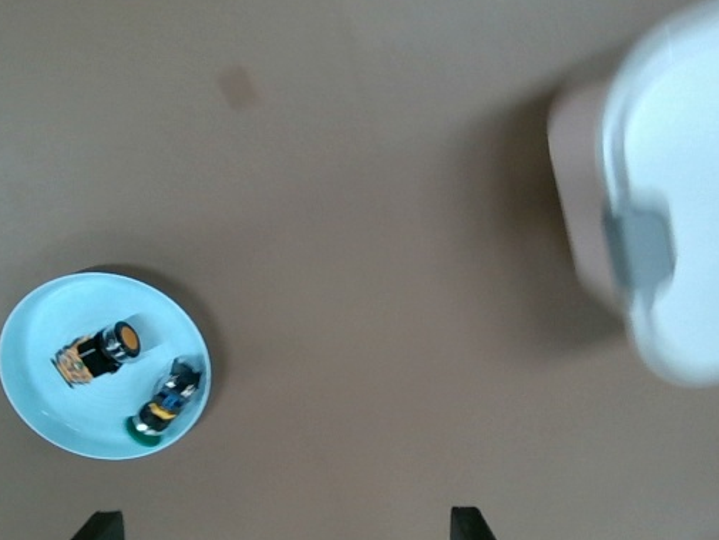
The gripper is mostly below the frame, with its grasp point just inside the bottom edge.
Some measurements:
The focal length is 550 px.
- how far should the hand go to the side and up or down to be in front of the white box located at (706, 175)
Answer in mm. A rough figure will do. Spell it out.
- Right by two hundred forty-five millimetres, then up by one hundred twenty-nine millimetres
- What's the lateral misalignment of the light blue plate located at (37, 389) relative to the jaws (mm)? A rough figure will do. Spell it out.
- Left by two hundred sixty-two millimetres
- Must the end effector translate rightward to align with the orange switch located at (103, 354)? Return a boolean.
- False
